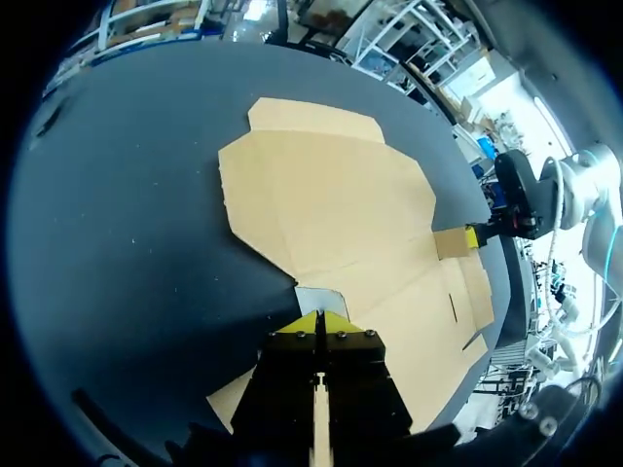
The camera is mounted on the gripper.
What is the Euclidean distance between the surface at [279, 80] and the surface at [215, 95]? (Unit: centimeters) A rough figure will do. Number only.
10
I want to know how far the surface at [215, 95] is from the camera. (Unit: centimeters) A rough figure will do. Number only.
15
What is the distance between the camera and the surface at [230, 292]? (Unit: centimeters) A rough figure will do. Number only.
12
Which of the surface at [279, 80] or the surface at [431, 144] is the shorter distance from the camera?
surface at [279, 80]
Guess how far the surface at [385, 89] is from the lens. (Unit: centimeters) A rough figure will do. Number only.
38
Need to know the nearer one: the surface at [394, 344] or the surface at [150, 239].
surface at [150, 239]
